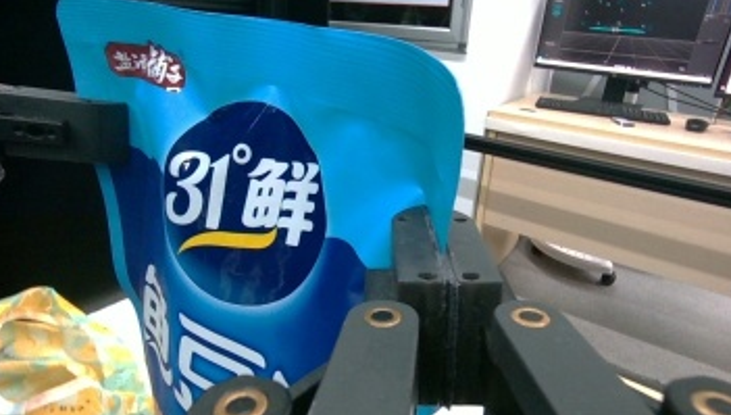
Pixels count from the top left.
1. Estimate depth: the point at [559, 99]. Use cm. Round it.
174 cm
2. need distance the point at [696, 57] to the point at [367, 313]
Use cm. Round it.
181 cm
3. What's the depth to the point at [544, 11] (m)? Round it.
1.68 m
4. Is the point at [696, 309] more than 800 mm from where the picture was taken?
Yes
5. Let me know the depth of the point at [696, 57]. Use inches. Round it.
56 in
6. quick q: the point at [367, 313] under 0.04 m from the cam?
No
